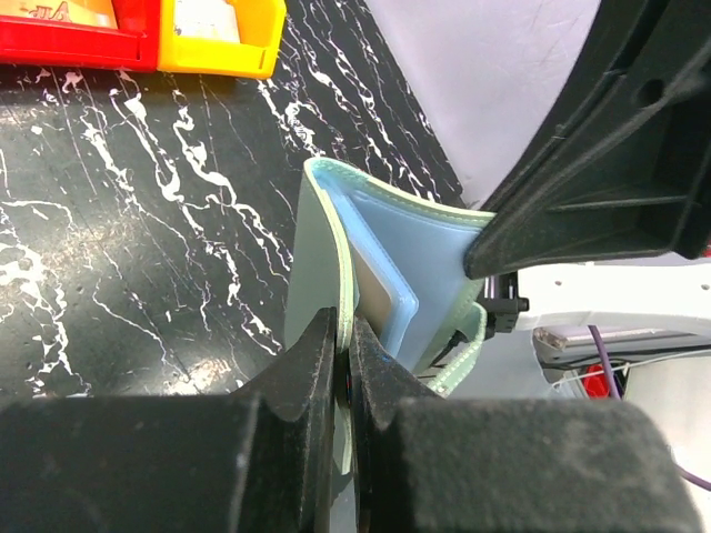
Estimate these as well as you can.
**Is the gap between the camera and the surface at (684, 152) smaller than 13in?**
Yes

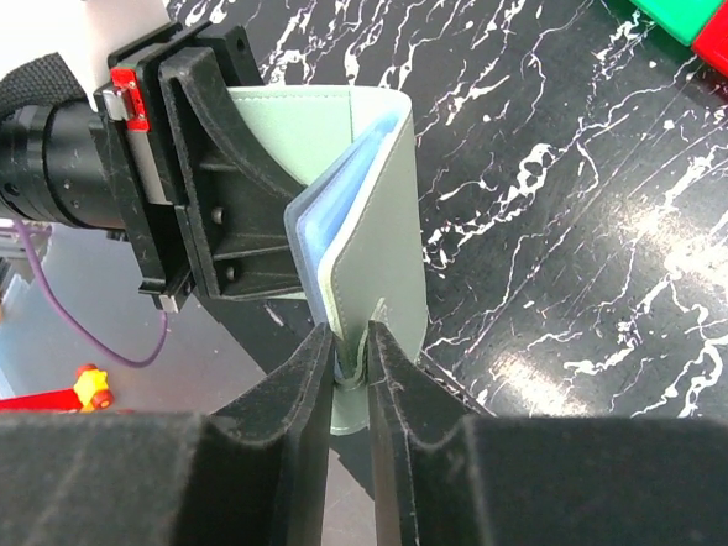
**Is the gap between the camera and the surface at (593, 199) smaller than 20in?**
Yes

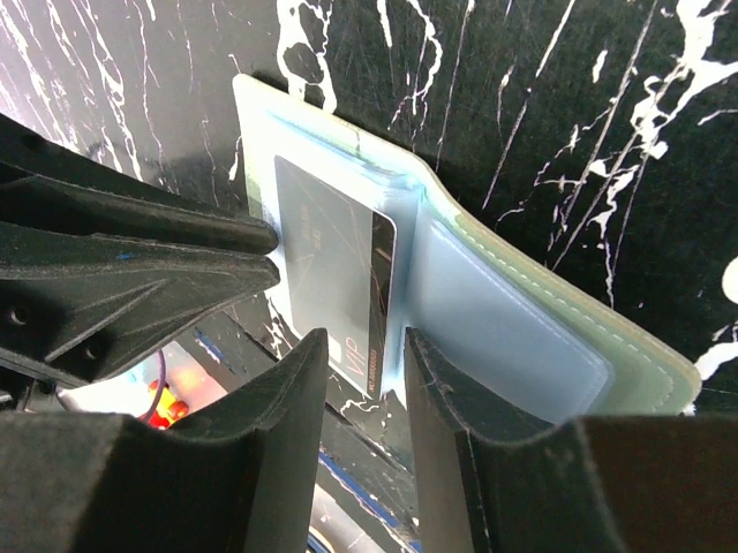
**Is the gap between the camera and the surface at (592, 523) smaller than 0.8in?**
No

